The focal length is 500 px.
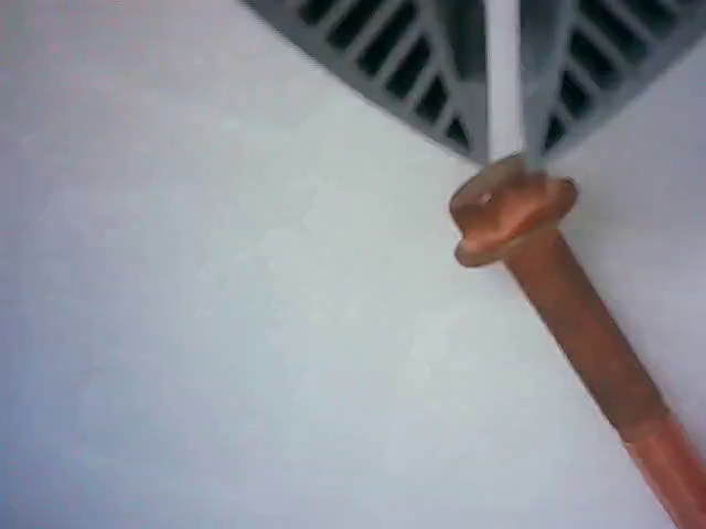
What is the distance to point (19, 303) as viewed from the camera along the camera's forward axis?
0.511 ft

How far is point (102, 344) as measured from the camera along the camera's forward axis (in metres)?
0.157

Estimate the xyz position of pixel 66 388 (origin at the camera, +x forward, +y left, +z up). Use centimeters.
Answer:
(15.2, 8.2, -3.9)

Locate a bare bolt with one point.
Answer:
(552, 299)

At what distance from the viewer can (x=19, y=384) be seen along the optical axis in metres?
0.149

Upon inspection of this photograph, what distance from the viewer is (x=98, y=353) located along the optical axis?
0.512 feet

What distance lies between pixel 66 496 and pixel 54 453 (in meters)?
0.013

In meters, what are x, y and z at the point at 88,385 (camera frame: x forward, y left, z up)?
(0.153, 0.077, -0.039)

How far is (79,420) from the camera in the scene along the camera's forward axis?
0.491ft

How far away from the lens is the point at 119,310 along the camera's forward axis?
161 mm

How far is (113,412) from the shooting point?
0.152m

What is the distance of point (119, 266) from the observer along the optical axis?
0.539ft
